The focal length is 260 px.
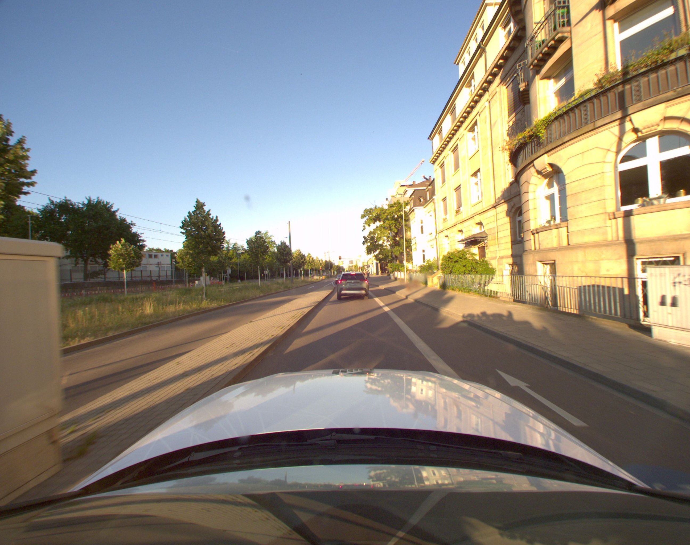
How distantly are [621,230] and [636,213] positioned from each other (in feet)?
1.70

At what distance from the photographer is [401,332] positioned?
664 cm

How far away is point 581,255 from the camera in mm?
8188

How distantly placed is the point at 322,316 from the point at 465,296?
801 centimetres

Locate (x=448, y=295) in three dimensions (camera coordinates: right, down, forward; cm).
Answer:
(547, 132, 1427)

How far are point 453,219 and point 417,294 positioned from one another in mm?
12028

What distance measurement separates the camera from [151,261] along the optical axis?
196 feet

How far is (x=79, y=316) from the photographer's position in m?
10.2

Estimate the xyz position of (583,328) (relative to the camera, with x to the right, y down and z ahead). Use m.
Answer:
(5.24, 1.28, 5.80)

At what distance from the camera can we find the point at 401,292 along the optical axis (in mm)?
19097

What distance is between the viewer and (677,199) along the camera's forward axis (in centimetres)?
680

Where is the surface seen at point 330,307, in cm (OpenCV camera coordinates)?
(-89, 165, 1187)

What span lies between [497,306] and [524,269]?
299 cm

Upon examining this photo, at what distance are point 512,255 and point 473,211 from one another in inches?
245

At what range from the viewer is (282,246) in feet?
117

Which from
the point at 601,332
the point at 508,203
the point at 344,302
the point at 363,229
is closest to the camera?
the point at 601,332

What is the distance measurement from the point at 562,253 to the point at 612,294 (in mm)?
1827

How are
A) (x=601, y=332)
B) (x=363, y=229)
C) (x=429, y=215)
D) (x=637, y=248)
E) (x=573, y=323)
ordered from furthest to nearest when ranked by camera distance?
(x=363, y=229), (x=429, y=215), (x=637, y=248), (x=573, y=323), (x=601, y=332)

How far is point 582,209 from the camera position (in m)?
8.16

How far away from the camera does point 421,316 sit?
29.5 ft

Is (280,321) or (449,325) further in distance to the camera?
(280,321)

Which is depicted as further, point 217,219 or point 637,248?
point 217,219

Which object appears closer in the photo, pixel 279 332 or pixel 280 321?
pixel 279 332
